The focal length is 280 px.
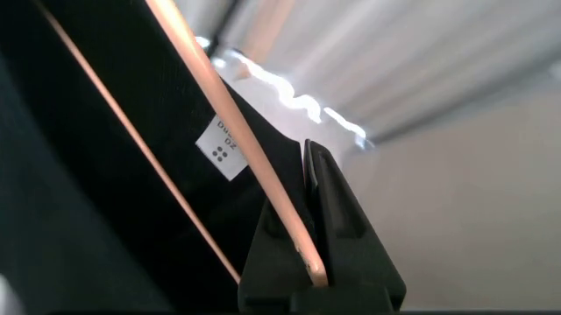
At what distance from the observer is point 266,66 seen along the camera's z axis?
4.775 ft

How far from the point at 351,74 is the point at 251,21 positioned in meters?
0.531

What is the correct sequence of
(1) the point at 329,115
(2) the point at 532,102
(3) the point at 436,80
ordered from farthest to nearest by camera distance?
(1) the point at 329,115, (3) the point at 436,80, (2) the point at 532,102

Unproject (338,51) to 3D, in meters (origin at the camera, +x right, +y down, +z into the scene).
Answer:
(0.269, -0.470, 1.270)

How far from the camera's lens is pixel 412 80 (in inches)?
53.10

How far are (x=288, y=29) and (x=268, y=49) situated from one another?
0.161 meters

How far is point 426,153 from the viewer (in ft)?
4.198

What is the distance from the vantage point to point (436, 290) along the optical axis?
3.380 ft

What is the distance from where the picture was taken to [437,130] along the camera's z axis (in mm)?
1279

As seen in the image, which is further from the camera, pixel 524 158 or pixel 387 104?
pixel 387 104

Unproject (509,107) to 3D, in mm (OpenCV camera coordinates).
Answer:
(901, -191, 1098)

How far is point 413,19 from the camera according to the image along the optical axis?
3.476 feet

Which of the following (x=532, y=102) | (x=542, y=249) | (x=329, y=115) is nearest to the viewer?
(x=542, y=249)

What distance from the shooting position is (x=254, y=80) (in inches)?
57.84

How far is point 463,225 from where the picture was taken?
1.048 meters

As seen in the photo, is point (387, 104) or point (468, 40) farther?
point (387, 104)

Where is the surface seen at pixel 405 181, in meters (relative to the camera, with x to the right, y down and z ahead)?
(0.581, 0.116, 1.300)

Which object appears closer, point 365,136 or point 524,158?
point 524,158

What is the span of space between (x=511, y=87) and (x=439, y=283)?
0.833 metres

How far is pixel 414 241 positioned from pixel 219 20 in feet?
4.047

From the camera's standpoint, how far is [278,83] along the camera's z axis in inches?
60.38

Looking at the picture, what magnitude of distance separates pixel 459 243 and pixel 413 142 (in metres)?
0.505

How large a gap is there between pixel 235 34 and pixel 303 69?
0.374 meters
